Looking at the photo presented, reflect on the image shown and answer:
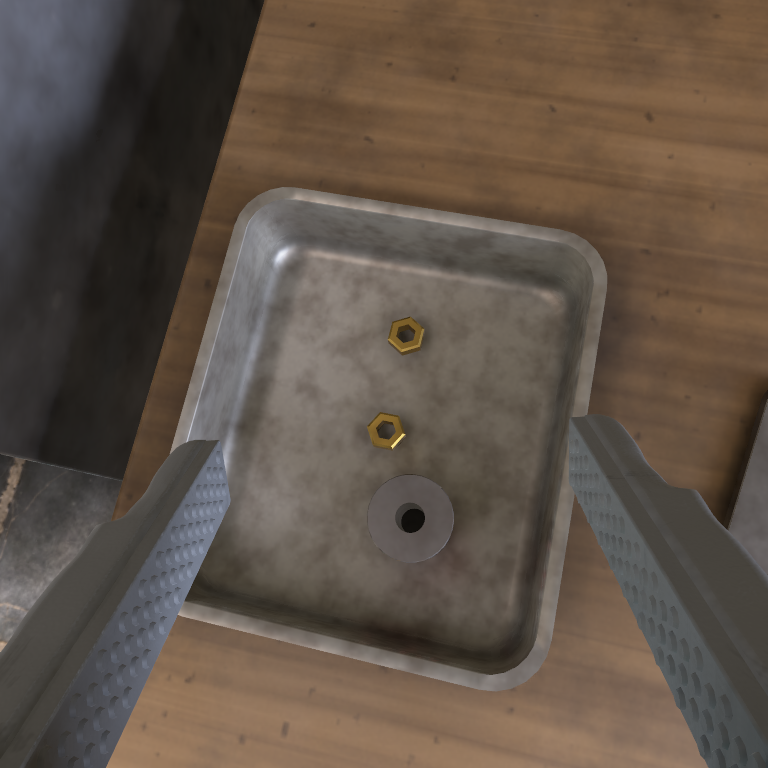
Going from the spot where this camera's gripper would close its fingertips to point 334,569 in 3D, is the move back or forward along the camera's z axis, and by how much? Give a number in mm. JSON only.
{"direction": "forward", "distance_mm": 99}

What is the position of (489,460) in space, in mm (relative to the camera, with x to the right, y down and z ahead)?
(41, 29, 271)

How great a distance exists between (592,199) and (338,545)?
175 millimetres

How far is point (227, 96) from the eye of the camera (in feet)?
1.91

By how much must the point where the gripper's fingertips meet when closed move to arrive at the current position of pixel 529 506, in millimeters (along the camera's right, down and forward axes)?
(52, 28, 98)

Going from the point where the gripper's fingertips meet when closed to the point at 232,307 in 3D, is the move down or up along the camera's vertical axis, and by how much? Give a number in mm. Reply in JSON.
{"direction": "up", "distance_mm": 46}

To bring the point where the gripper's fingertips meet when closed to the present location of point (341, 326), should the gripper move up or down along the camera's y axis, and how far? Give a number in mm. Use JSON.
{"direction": "up", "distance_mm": 42}

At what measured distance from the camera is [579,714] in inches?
9.82

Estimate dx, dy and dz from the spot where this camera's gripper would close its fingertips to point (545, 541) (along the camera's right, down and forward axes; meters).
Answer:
(0.052, 0.035, 0.070)

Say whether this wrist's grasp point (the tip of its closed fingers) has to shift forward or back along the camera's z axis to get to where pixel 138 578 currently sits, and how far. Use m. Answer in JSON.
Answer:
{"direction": "back", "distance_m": 0.053}

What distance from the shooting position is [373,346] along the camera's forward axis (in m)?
0.28

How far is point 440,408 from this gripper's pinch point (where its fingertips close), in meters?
0.11

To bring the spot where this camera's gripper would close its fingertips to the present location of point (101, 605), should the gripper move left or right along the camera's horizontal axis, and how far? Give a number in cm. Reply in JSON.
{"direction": "left", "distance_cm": 4.6}

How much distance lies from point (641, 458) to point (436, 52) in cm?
24.3

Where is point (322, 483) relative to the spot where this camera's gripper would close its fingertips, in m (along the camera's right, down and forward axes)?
(-0.027, 0.021, 0.107)

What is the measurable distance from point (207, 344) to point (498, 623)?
0.478 feet

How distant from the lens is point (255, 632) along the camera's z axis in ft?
0.74

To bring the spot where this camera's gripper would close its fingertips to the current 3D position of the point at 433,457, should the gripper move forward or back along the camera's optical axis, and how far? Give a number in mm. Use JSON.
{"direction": "forward", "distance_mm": 106}

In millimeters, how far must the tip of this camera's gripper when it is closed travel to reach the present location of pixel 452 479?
107

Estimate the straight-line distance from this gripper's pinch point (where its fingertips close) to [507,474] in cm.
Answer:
11.2
